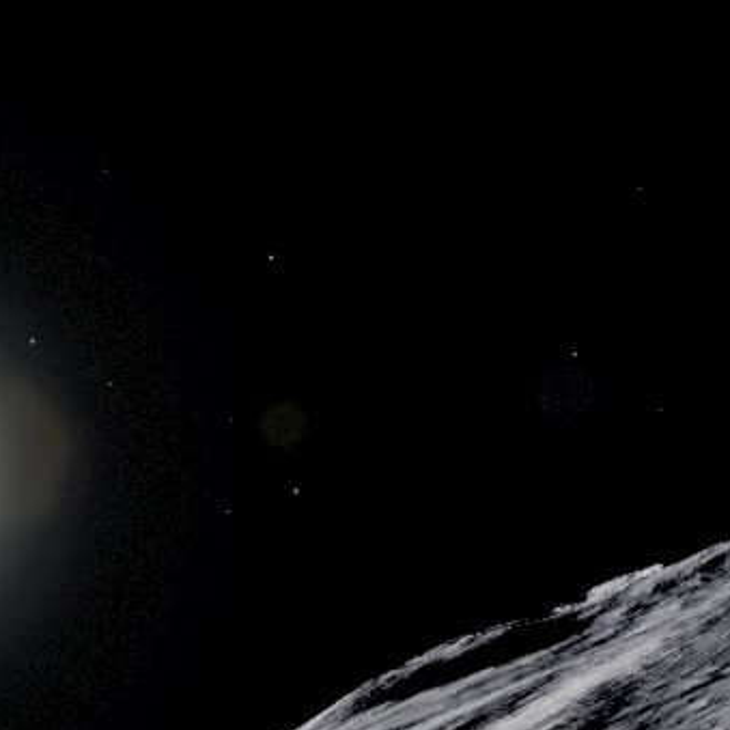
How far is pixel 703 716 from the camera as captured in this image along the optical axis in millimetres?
24173

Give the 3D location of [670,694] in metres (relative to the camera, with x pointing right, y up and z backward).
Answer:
(13.71, -14.98, -28.87)

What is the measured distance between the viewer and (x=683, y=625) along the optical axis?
5051 cm

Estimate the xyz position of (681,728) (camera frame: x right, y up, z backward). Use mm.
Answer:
(11640, -13551, -23572)

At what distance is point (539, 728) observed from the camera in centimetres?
3290

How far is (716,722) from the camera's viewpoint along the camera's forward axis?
22.7 metres

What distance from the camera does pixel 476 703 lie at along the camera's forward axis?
58.6m

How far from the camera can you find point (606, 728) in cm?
2761

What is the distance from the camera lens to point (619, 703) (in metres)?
31.1

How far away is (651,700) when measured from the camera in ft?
95.5

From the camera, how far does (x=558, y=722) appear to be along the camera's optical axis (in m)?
32.4
